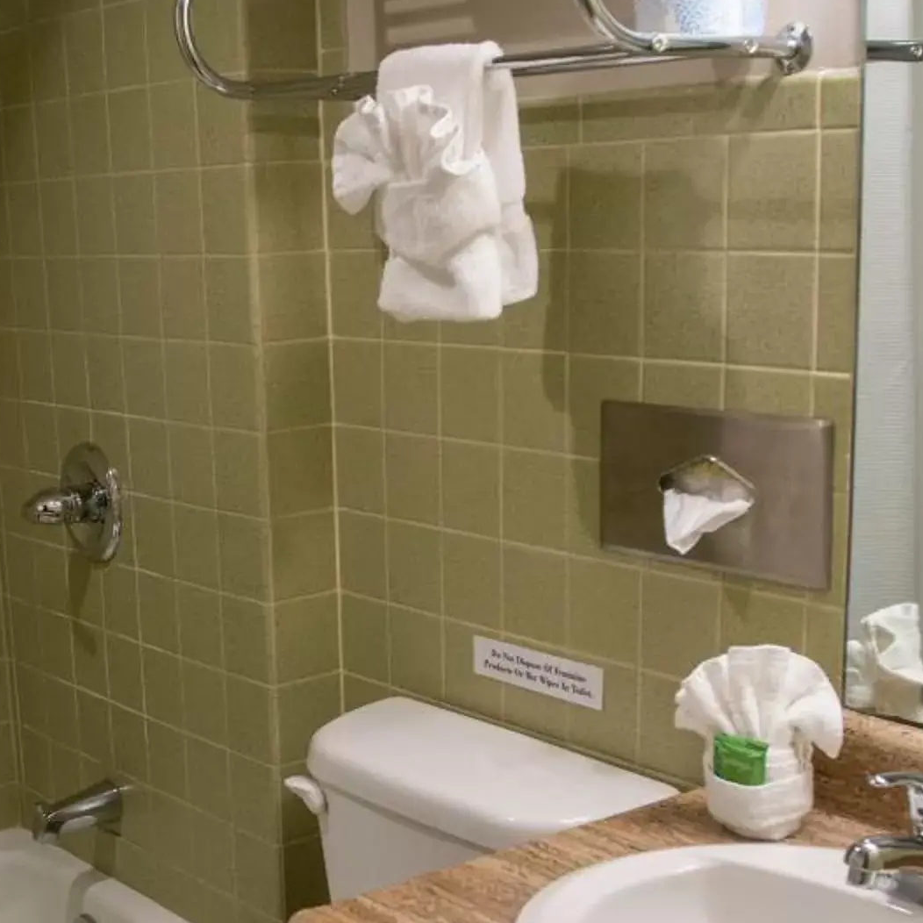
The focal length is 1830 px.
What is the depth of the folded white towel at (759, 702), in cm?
169.0
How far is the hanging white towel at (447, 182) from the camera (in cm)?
182.9
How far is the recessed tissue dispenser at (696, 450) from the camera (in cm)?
182.4
